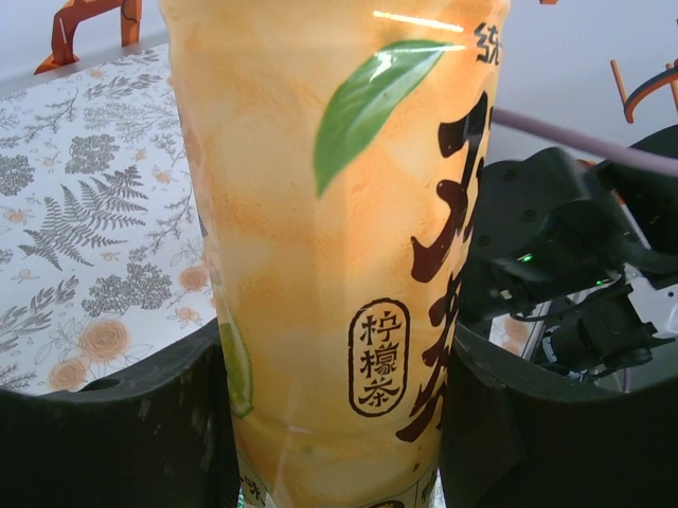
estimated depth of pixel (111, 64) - 583 millimetres
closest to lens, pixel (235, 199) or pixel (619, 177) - pixel (235, 199)
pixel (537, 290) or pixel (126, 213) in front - pixel (537, 290)
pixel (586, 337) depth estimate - 507 millimetres
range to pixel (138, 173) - 506 millimetres
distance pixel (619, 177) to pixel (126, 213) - 469 millimetres
